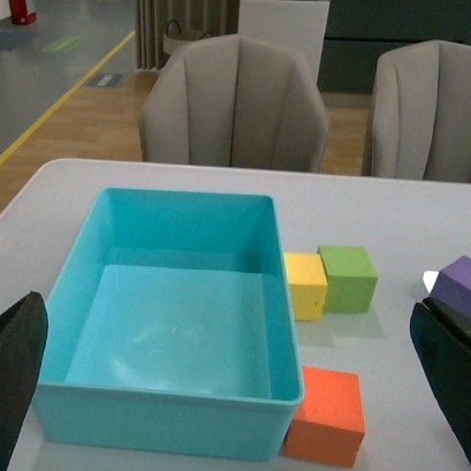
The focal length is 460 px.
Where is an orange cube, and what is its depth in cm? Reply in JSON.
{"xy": [326, 433], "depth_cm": 39.9}
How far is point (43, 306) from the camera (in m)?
0.099
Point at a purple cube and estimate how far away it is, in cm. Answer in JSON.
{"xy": [466, 286], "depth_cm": 53.5}
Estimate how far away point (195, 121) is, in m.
1.006
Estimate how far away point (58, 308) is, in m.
0.472
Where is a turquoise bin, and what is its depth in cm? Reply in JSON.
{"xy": [169, 357], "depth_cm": 52.3}
